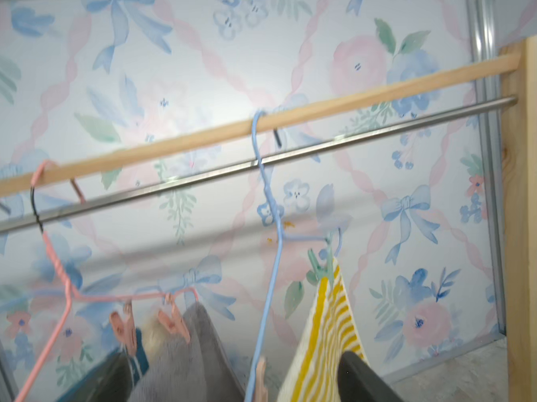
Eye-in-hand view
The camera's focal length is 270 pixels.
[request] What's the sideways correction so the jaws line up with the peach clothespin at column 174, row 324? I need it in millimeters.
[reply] Left: 81 millimeters
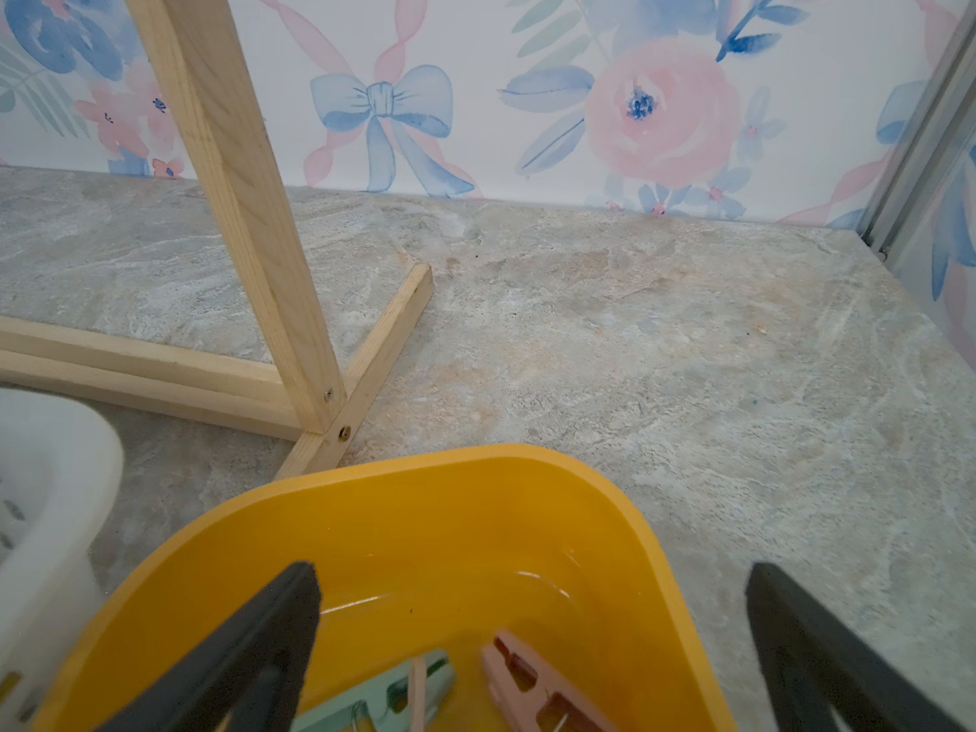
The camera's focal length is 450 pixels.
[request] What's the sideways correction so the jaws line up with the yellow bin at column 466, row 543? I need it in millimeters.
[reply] Left: 31 millimeters
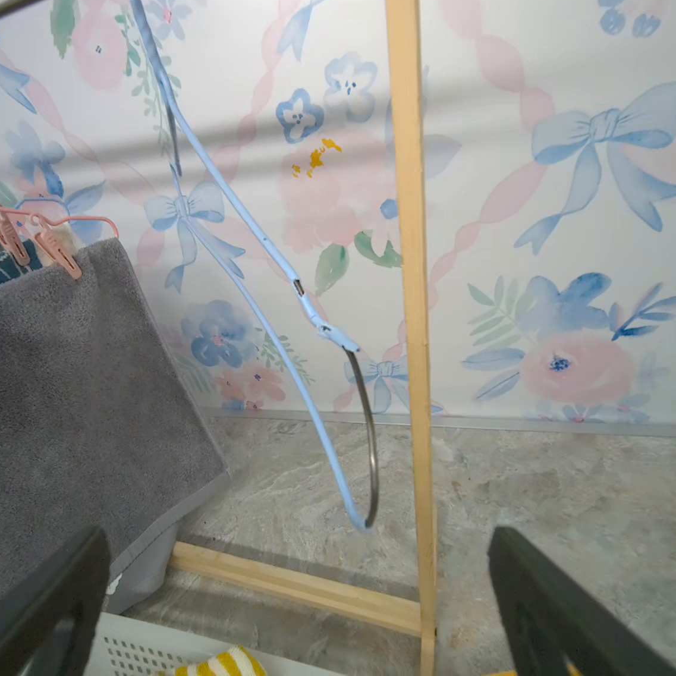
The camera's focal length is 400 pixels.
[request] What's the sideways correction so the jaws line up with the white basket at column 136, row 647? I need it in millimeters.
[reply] Left: 159 millimeters
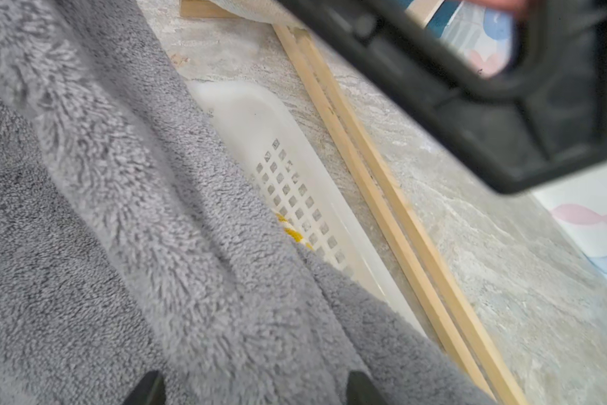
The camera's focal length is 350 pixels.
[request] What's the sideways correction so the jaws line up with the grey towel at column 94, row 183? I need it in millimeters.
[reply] Left: 47 millimeters
